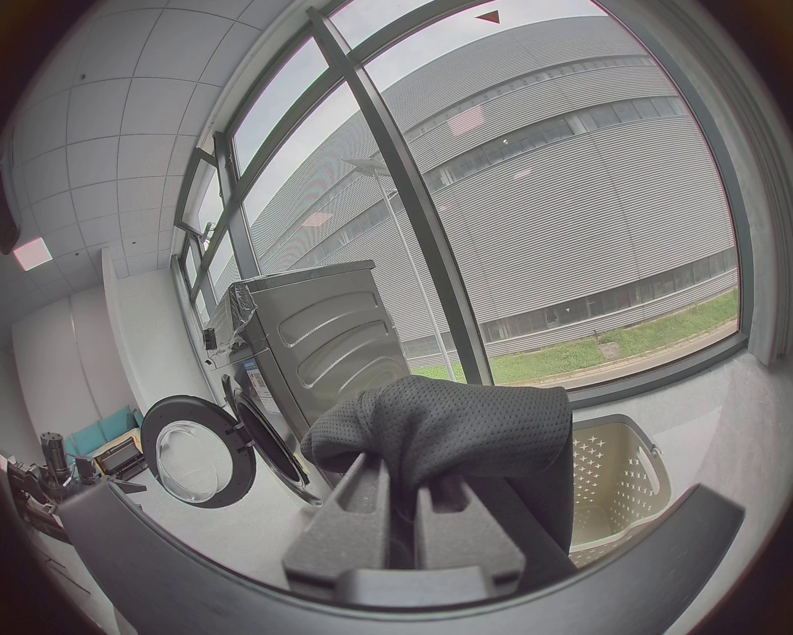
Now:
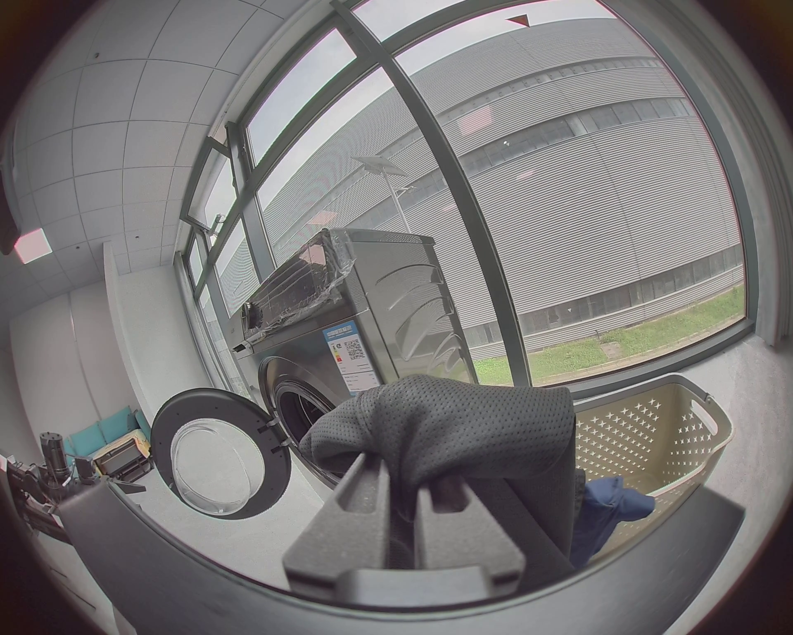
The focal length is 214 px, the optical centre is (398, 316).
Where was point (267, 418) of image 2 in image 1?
[233, 422]
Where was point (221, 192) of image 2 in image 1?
[212, 199]
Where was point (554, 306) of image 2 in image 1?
[516, 320]
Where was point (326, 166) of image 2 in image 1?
[300, 180]
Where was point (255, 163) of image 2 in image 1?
[240, 173]
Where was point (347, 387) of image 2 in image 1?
[264, 406]
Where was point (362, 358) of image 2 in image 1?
[264, 387]
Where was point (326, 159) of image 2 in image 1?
[300, 172]
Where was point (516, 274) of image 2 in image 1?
[476, 288]
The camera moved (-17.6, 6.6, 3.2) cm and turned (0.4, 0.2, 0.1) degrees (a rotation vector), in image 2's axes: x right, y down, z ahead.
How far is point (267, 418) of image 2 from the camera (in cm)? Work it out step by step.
Same point in image 1: (233, 422)
Lens distortion: too large to triangulate
Estimated depth ≈ 53.4 cm
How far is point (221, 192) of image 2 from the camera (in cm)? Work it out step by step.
Same point in image 1: (212, 199)
Lens distortion: too large to triangulate
Estimated depth ≈ 169.4 cm
